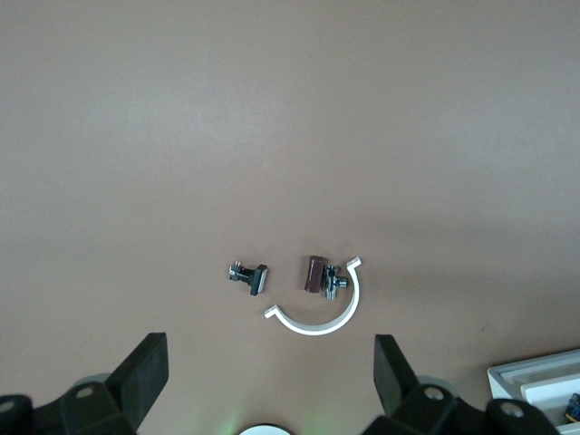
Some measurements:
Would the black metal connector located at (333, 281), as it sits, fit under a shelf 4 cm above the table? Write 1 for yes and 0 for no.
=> 1
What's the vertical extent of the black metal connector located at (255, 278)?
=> Its top is 3.1 cm up.
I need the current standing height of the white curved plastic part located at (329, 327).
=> It stands 2.6 cm high.
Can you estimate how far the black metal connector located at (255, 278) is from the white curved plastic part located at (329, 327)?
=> About 16.2 cm, straight-line.
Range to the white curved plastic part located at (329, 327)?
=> Around 63.4 cm.
